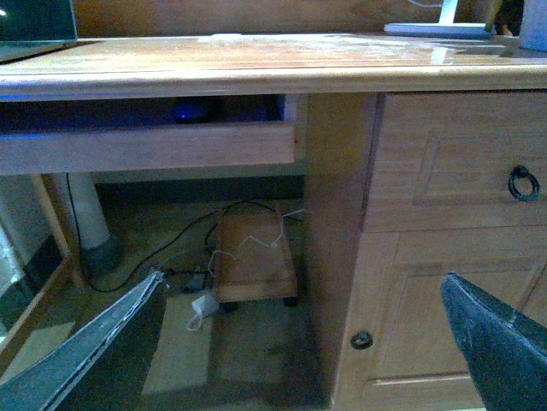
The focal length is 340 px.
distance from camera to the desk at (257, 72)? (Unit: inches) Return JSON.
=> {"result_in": 14.2}
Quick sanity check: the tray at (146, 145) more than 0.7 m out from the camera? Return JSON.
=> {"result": false}
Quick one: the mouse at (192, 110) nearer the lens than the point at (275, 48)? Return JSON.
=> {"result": true}
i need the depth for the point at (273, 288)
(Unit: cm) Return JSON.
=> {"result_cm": 106.4}
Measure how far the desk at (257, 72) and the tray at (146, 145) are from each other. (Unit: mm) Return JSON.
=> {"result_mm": 149}
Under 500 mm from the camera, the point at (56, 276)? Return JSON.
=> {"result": false}
